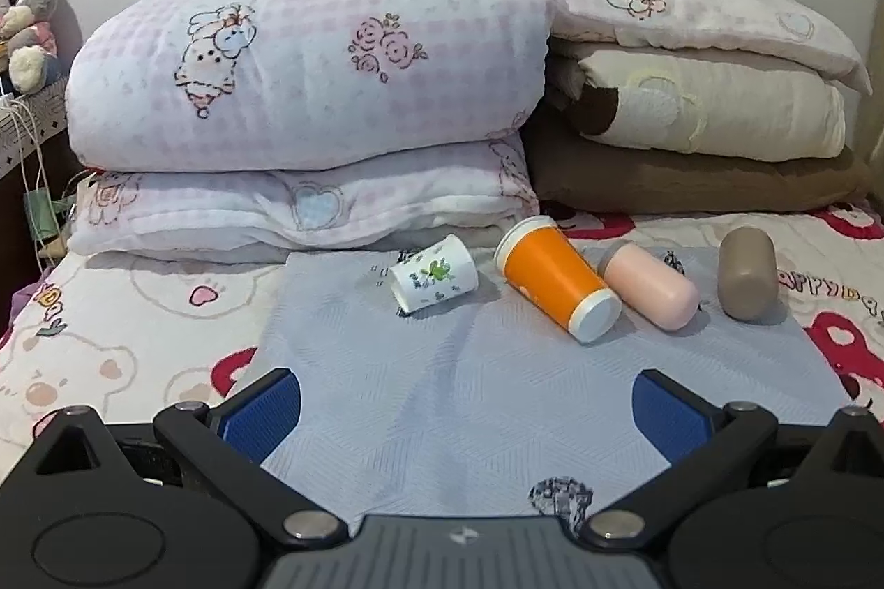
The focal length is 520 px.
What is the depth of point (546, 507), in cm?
36.2
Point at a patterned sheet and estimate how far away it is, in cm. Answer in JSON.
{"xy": [123, 336], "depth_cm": 51.9}
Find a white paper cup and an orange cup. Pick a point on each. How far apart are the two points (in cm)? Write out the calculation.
White paper cup: pixel (440, 273), depth ≈ 53.9 cm
Orange cup: pixel (537, 260), depth ≈ 54.1 cm
Difference across the image ≈ 10.2 cm
Depth difference = 54.1 - 53.9 = 0.2 cm
Total distance = √(difference across the image² + depth difference²) = √(10.2² + 0.2²) = 10.2 cm
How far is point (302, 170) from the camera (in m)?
0.63
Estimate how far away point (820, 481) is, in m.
0.06
